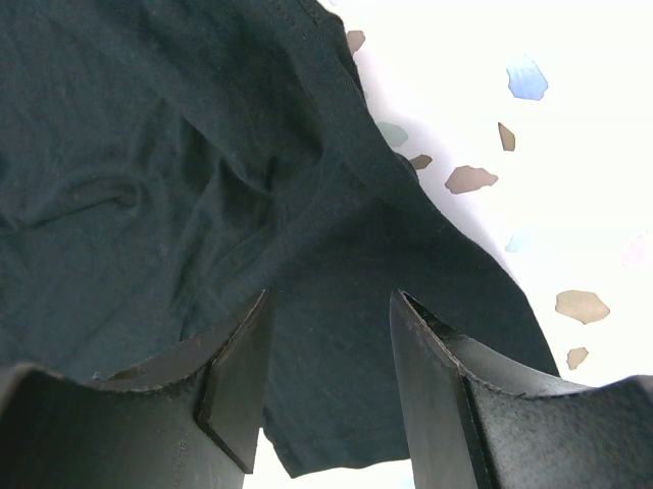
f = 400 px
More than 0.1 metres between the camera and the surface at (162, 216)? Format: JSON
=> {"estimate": true}
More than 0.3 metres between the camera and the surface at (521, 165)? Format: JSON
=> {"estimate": false}
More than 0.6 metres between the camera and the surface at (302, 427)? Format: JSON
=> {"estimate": false}
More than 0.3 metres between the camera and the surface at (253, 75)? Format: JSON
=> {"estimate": false}
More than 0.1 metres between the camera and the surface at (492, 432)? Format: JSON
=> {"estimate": false}
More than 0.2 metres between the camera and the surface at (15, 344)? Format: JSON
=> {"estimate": true}
